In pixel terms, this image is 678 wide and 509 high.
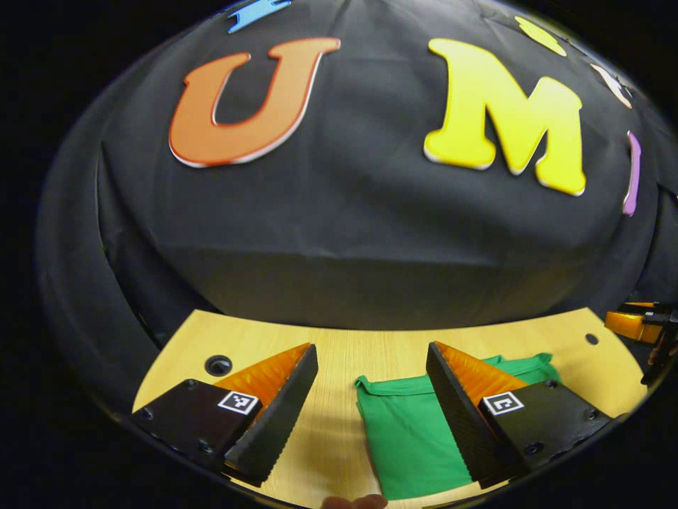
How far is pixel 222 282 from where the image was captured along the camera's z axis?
0.368 meters

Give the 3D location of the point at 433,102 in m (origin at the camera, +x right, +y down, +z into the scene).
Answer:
(0.116, -0.240, 0.221)

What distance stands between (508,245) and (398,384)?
11.76 inches

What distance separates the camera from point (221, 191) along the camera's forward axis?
296 millimetres

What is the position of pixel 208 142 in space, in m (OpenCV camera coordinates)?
(-0.214, -0.194, 0.268)

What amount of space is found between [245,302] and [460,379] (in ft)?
1.257

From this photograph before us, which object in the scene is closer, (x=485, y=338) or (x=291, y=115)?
(x=291, y=115)

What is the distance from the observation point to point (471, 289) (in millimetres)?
330

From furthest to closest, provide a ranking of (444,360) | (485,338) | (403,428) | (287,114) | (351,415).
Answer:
(485,338)
(287,114)
(351,415)
(403,428)
(444,360)

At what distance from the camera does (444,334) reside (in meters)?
0.367

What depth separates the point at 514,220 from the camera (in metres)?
0.264

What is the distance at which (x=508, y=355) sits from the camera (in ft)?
0.935

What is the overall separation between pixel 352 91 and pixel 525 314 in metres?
0.595

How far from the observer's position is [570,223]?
246 mm

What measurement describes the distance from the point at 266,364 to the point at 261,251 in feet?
0.799

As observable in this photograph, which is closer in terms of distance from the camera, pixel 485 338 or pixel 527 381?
pixel 527 381

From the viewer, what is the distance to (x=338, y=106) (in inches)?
9.55

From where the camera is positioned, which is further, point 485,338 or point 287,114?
point 485,338

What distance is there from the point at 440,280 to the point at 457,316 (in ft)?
0.372

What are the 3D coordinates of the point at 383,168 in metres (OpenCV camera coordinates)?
(0.053, -0.127, 0.269)

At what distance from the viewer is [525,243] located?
276 mm

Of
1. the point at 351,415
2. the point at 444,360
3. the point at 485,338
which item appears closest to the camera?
the point at 444,360

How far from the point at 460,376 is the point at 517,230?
306 millimetres
